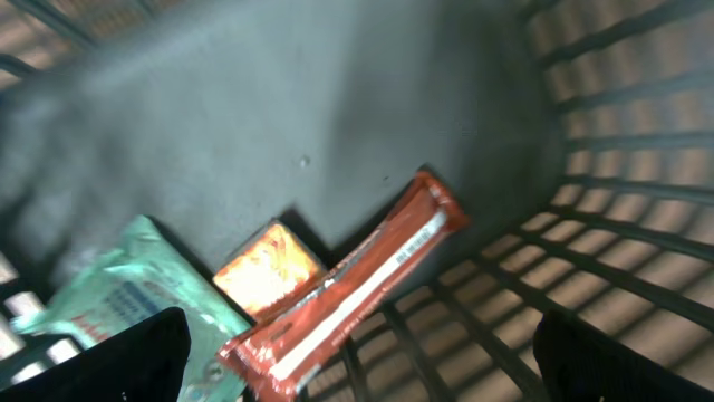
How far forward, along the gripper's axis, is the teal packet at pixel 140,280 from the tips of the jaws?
10.1 cm

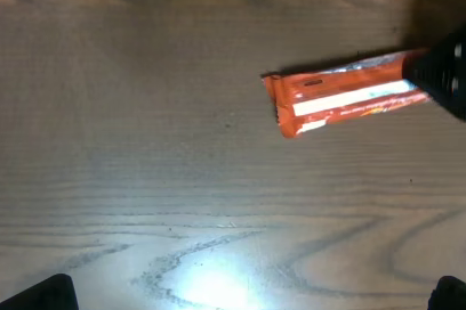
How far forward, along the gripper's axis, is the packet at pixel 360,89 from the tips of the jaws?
22.6 cm

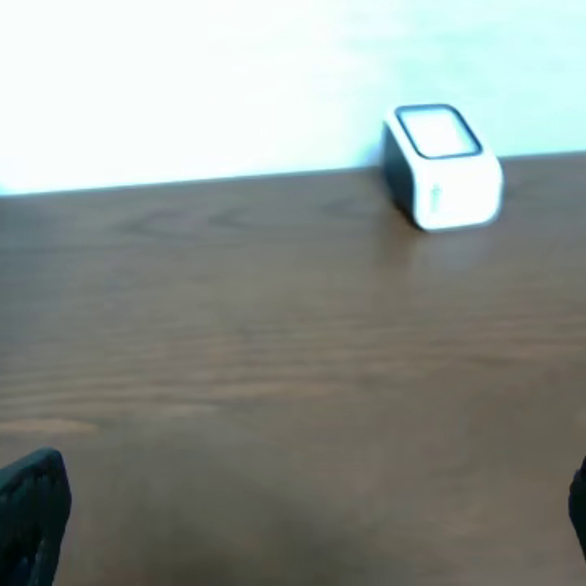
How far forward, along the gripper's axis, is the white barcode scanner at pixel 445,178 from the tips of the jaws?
40.9 cm

